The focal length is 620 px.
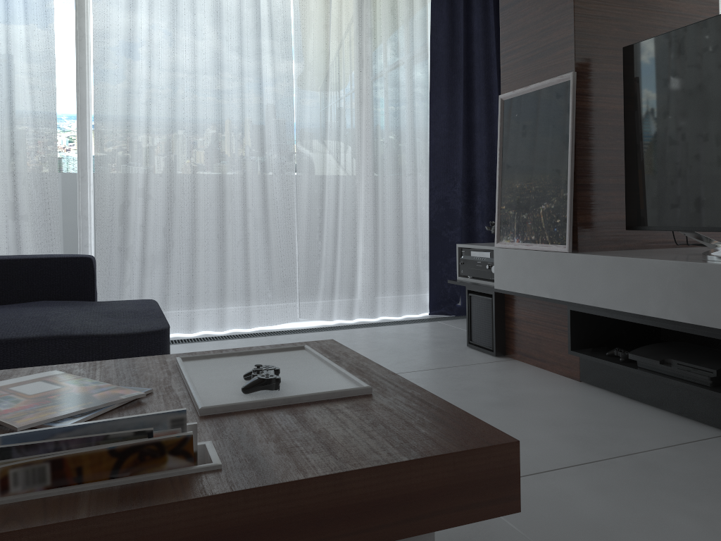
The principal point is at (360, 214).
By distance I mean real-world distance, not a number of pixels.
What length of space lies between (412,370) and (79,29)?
8.42 ft

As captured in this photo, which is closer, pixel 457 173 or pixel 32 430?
pixel 32 430

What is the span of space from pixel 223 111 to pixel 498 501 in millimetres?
3033

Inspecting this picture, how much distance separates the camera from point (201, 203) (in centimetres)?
356

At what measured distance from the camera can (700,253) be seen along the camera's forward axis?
223 centimetres

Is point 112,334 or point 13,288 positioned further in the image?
point 13,288

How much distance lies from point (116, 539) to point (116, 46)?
3.21 meters

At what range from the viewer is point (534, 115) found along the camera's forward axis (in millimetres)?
2636

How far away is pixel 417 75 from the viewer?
4092 mm

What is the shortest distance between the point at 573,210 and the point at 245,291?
196cm

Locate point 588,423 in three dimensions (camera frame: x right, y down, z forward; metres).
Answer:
(0.71, 0.65, 1.95)

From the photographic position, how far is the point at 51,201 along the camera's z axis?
3.30 meters

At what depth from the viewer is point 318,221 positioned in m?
3.76

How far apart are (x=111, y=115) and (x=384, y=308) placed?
78.2 inches

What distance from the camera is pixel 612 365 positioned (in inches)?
86.1

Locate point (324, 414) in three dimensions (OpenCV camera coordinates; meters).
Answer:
(-0.06, 0.32, 1.00)

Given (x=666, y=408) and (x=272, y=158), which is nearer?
(x=666, y=408)

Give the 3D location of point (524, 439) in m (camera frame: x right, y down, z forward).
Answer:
(0.48, 0.65, 1.81)

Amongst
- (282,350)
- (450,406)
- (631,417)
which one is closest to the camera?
(450,406)

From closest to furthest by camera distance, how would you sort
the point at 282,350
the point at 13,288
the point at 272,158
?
the point at 282,350 → the point at 13,288 → the point at 272,158

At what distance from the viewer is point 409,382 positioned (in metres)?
1.18

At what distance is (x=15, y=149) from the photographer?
10.5 ft

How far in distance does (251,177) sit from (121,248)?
823 mm
